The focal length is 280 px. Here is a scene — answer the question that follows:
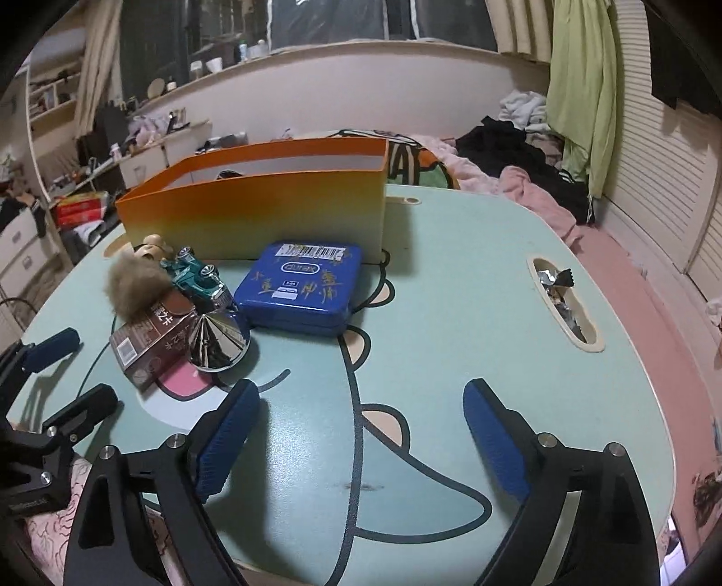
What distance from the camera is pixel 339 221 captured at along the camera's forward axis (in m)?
0.167

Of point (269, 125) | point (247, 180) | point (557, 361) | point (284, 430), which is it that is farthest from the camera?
point (269, 125)

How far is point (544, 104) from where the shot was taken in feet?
2.588

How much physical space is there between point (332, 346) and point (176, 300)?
96 mm

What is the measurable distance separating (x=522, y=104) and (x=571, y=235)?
84.9 cm

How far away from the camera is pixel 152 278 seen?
13.0 cm

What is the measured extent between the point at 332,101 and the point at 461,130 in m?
0.650

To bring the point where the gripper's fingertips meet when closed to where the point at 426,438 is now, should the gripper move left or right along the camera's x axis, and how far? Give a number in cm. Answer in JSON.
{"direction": "right", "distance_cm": 2.6}

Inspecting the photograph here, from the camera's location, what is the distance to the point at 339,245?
0.173m

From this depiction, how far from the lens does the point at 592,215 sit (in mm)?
692

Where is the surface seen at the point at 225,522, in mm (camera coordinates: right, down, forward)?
(-53, 86, 75)

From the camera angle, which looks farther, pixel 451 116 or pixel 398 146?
pixel 451 116

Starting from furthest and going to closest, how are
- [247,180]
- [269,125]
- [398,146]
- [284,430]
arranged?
1. [269,125]
2. [398,146]
3. [247,180]
4. [284,430]

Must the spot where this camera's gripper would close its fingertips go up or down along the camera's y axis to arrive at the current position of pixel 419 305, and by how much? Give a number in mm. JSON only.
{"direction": "up", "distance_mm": 37}

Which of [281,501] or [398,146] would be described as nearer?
[281,501]

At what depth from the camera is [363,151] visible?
0.244 meters

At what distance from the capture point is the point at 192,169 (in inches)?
10.24

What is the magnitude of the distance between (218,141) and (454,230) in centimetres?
148.8

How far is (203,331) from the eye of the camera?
4.71 inches

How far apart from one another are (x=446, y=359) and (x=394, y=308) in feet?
0.147

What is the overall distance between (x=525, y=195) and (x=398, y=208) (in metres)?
0.534

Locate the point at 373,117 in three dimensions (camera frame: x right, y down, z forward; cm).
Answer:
(6.1, -92.6, 113.5)

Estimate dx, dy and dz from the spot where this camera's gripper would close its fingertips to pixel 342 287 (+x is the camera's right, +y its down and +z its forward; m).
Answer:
(-0.011, -0.046, 0.016)

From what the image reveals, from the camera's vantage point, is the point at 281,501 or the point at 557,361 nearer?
the point at 281,501

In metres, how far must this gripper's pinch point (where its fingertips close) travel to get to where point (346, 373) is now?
0.009

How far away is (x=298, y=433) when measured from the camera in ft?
0.354

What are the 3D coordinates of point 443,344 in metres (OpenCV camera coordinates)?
(0.044, 0.020, 0.143)
